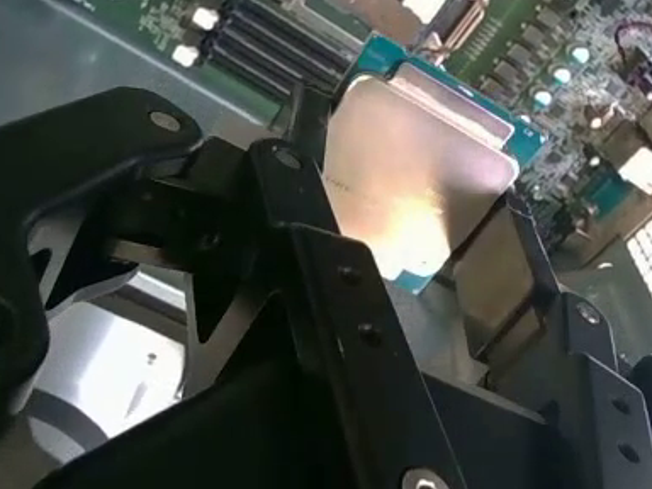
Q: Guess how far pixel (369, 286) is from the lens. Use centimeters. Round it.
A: Maybe 9 cm.
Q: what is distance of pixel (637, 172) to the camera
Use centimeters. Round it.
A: It's roughly 30 cm from the lens.
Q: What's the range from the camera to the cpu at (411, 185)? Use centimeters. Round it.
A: 14 cm.
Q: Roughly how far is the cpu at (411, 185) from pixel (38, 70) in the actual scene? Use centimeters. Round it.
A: Roughly 19 cm in a straight line.
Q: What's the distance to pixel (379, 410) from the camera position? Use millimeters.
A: I'd say 69 mm.
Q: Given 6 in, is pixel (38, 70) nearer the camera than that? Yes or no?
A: no
